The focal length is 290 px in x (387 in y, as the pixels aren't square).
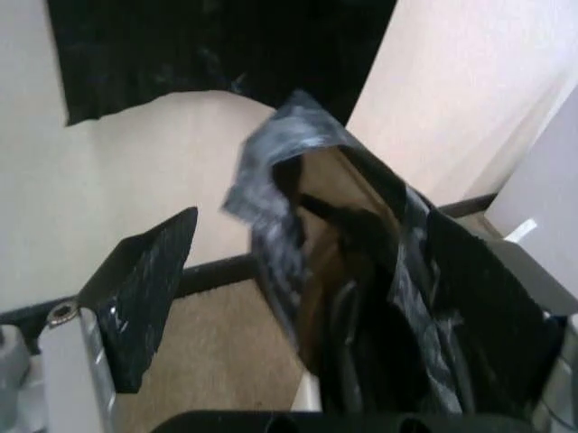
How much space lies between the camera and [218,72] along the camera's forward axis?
1.025 feet

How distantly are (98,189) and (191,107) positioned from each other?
0.443 feet

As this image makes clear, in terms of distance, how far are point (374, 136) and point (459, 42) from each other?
0.17 meters

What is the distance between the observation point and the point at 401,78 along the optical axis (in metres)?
0.46

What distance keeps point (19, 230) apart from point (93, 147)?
11.8 cm

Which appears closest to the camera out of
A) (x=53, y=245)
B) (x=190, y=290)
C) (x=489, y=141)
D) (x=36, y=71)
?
(x=36, y=71)

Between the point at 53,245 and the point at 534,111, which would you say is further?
the point at 534,111

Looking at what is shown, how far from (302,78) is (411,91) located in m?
0.24

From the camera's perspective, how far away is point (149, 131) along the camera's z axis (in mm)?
338

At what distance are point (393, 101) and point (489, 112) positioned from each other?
306 mm

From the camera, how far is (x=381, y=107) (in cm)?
47.9

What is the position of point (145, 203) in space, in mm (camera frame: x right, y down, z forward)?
(-189, -15, 388)

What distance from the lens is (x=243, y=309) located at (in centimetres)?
56.0

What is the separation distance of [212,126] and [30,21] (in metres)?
0.18

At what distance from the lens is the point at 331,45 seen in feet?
1.08

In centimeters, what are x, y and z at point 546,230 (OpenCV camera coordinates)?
(76.5, 2.6, 85.4)

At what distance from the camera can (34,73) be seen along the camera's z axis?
0.26m

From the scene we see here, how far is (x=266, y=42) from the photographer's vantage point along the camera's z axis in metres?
0.32

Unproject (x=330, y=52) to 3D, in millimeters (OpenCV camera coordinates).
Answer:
(50, -142, 333)

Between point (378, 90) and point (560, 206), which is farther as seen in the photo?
point (560, 206)

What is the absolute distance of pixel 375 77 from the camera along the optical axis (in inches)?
17.17

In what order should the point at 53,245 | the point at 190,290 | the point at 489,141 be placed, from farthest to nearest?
the point at 489,141, the point at 190,290, the point at 53,245

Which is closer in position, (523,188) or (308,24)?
(308,24)
